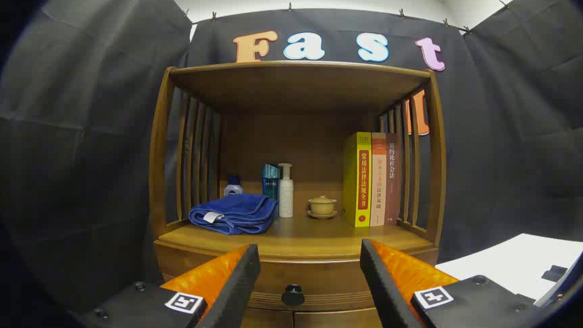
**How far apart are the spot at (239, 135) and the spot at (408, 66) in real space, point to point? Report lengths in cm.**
Roughly 97.3 cm.

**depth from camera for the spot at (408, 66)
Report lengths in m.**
Maybe 0.972 m.

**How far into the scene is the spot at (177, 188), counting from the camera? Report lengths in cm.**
Looks like 48.6 cm.

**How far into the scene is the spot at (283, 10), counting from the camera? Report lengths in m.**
1.037 m, roughly.

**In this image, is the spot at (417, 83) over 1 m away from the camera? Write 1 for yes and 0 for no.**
0

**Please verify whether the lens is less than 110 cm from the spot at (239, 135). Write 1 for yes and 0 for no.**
1

